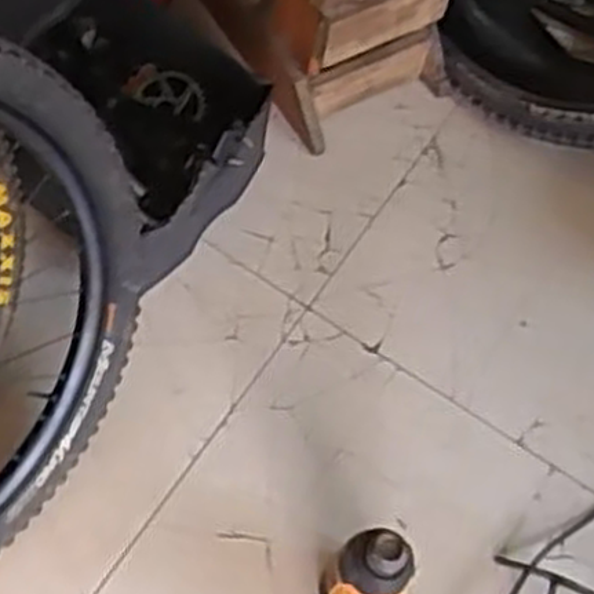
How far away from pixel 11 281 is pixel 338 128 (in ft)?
1.846

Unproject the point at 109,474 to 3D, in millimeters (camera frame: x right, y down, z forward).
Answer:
(-234, 220, 1285)

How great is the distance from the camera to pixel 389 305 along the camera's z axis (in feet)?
4.631

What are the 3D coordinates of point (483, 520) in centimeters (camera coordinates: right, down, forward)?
(22.5, 27.0, 130.7)

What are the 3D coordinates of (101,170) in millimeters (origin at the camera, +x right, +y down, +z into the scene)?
(-201, -130, 1041)

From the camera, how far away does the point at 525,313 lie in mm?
1417

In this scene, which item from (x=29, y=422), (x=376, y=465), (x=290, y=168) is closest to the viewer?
(x=29, y=422)

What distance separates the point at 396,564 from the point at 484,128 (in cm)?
71.8

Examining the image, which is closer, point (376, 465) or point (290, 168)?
point (376, 465)

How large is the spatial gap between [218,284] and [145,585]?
0.399 metres

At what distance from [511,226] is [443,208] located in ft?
0.321

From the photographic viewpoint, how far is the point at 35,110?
95.0 cm

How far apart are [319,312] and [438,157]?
0.997 feet

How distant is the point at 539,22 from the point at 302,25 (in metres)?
0.471

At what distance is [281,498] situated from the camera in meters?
1.304

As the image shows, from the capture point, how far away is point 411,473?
1328mm

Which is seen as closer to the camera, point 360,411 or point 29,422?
point 29,422

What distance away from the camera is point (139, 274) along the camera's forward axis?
1.178m

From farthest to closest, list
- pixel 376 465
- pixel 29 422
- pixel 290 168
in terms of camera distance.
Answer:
pixel 290 168 > pixel 376 465 > pixel 29 422

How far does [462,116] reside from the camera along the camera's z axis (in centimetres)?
152.6

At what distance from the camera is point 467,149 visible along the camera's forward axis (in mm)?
1515

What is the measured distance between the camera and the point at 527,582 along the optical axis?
1.270 meters

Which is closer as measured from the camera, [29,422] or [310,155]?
[29,422]
